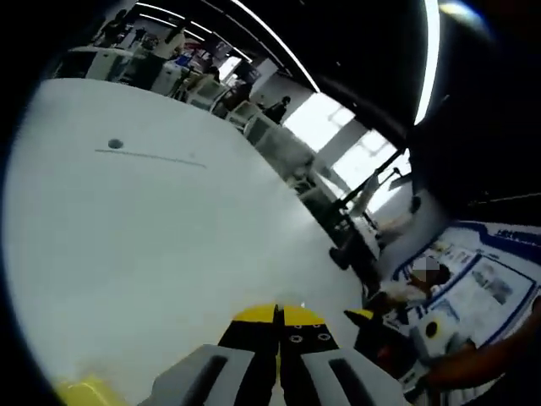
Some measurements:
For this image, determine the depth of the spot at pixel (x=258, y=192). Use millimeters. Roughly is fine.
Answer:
536
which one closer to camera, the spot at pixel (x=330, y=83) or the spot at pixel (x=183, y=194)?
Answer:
spot at pixel (x=183, y=194)
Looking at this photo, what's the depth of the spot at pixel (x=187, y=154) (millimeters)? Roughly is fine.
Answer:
394
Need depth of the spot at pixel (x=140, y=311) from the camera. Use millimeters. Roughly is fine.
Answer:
127
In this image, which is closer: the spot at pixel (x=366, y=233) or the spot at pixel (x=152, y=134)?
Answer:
spot at pixel (x=152, y=134)
